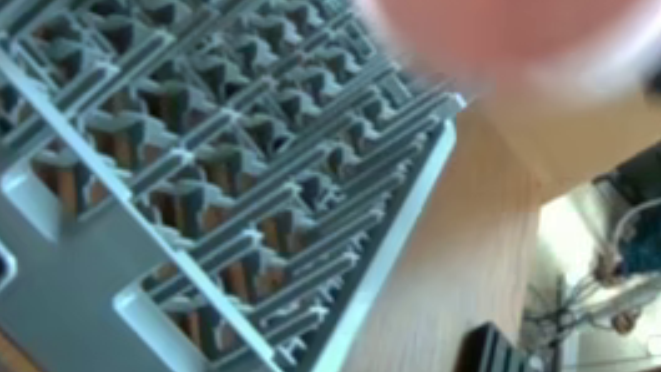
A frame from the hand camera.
excess range of pixel 609,353 relative to pixel 118,161: 234.3 centimeters
more distant: pixel 569,325 or pixel 375,88: Pixel 569,325
pixel 258,295 compared to pixel 8,243, nearer: Pixel 8,243
Euclidean pixel 258,295–pixel 8,243: 17.0 centimeters
pixel 61,31 observed depth: 51.4 centimeters
